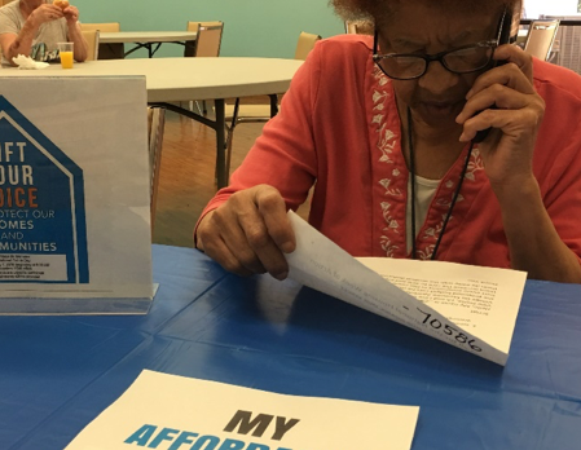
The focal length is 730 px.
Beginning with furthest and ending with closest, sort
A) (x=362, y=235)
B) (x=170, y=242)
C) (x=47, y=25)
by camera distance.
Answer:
(x=47, y=25) > (x=170, y=242) > (x=362, y=235)

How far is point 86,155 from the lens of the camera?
81 cm

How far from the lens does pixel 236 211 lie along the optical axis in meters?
0.87

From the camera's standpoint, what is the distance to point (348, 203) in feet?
4.22

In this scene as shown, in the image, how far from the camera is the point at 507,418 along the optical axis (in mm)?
611

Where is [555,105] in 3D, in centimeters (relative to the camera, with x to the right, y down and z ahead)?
(42, -19, 117)

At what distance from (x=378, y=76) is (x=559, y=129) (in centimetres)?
31

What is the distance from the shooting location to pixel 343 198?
129 cm

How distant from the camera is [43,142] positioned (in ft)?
2.62

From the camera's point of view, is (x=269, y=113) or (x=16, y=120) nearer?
(x=16, y=120)

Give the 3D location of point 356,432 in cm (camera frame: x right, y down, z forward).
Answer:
(5, 17, 58)

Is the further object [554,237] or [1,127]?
[554,237]

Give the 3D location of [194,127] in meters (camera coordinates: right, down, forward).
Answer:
(-0.84, -0.86, 6.34)

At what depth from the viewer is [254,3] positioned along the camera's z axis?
775 cm

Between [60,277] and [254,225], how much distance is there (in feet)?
0.78

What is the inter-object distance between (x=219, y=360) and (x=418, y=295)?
250mm

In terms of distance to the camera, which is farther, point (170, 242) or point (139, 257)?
point (170, 242)

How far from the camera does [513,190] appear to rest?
1002 mm

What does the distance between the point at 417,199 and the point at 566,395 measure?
1.98ft

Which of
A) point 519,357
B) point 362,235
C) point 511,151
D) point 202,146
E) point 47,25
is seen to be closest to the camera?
point 519,357

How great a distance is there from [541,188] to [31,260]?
768 millimetres

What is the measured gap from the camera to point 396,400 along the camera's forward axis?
639 millimetres

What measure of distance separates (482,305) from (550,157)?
0.44 m
